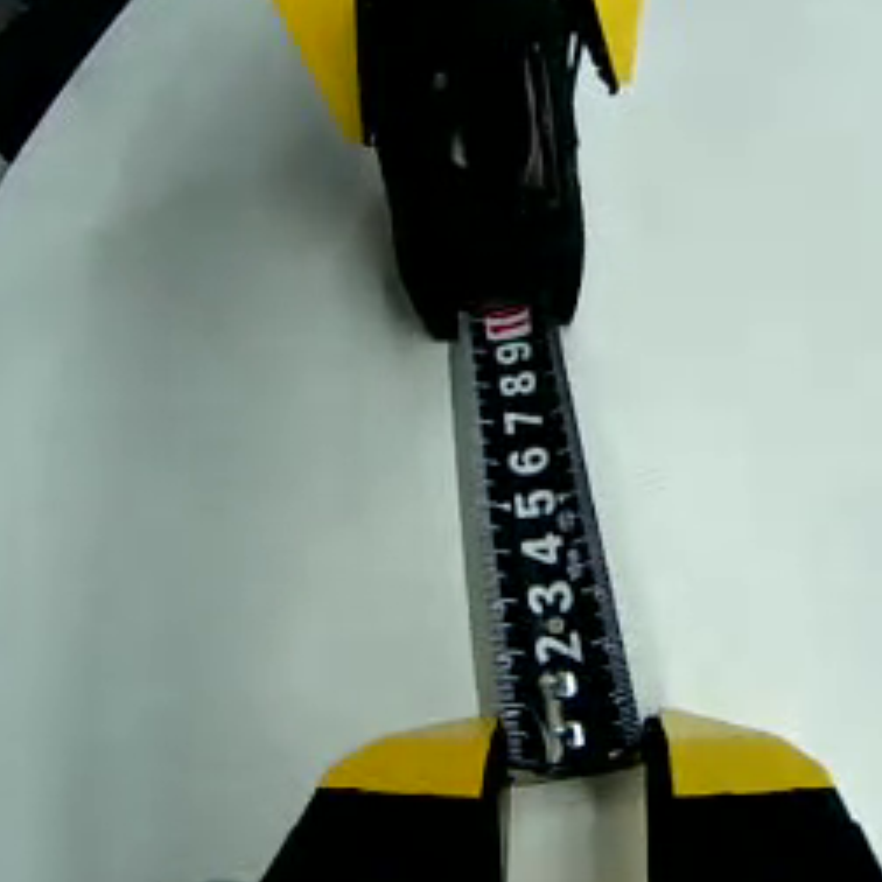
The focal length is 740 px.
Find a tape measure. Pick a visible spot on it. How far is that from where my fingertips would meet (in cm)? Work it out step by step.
Where the fingertips would meet: at (573, 714), depth ≈ 12.5 cm
Tape measure: at (568, 712), depth ≈ 11.5 cm
Ahead = object depth − fingertip depth = 11.5 − 12.5 = -1.0 cm
Right of the fingertips ≈ -0.1 cm
Down from the fingertips ≈ -0.5 cm
Straight-line distance = √(ahead² + right² + down²) = √((-1.0)² + (-0.1)² + (-0.5)²) = 1.1 cm
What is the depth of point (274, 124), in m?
0.26
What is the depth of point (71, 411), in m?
0.18
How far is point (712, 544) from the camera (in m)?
0.15
